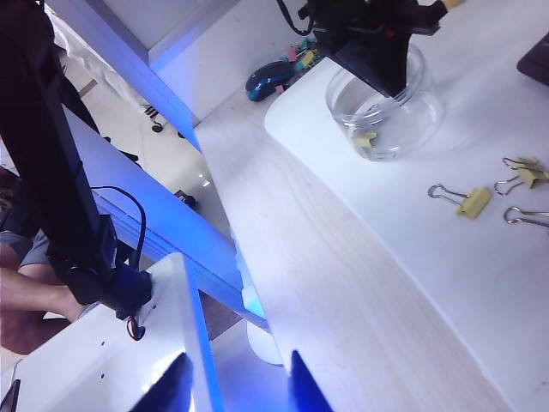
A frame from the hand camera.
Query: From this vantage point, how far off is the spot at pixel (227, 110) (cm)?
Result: 77.8 cm
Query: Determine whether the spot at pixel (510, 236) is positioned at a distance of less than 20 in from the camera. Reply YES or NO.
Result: YES
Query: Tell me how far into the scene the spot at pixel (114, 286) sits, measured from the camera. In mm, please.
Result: 512 mm
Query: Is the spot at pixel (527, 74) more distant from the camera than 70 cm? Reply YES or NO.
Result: NO
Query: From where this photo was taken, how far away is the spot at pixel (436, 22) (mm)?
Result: 267 mm
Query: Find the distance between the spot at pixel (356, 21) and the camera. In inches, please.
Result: 12.0 in
